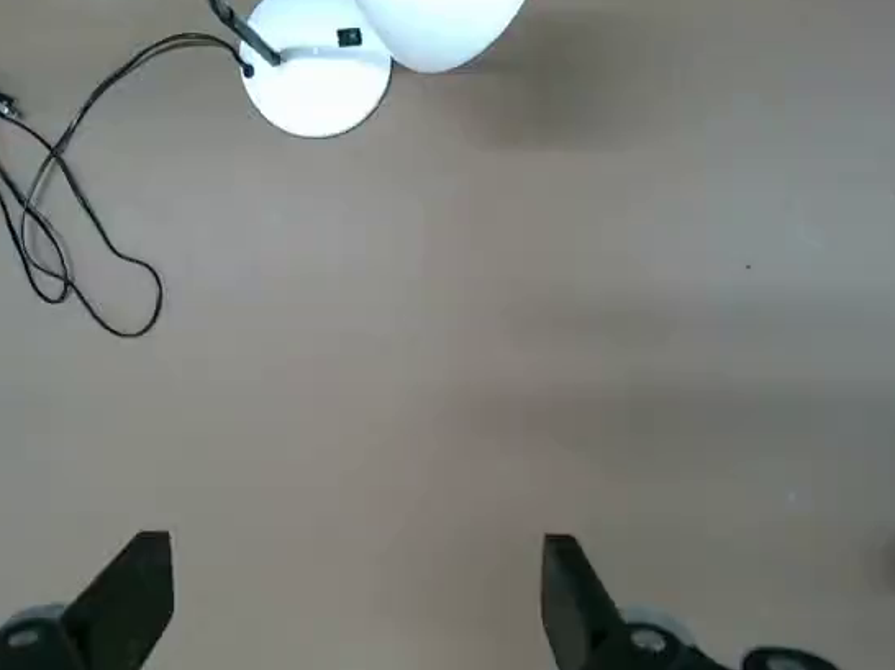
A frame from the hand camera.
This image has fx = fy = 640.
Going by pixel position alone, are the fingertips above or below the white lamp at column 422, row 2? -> below
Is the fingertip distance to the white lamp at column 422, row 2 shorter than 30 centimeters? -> yep
